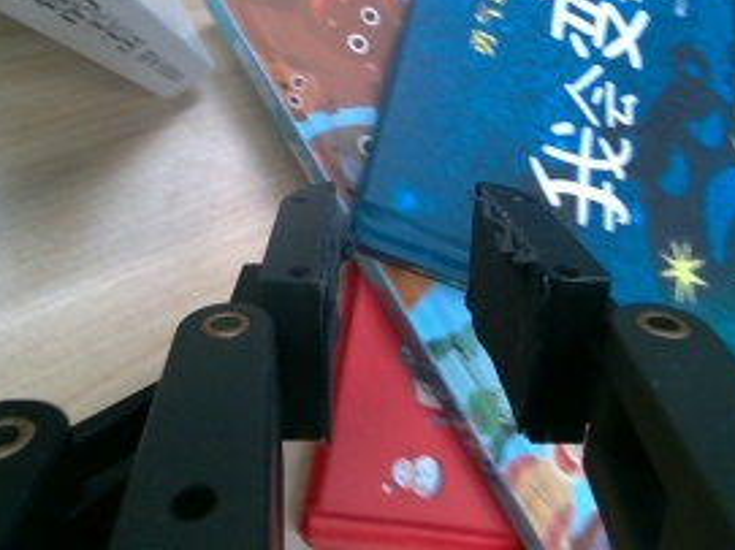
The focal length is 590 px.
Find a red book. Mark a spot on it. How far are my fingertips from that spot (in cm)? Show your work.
Where the fingertips would meet: pixel (400, 258), depth ≈ 11.2 cm
Red book: pixel (397, 489), depth ≈ 14.7 cm
Forward = object depth − fingertip depth = 14.7 − 11.2 = 3.5 cm
Right of the fingertips ≈ 0.3 cm
Down from the fingertips ≈ 6.0 cm
Distance = √(forward² + right² + down²) = √(3.5² + 0.3² + 6.0²) = 7.0 cm
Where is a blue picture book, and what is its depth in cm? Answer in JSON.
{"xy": [657, 71], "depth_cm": 18.5}
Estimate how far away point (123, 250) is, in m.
0.147
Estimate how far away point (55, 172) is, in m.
0.146
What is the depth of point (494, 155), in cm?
15.7
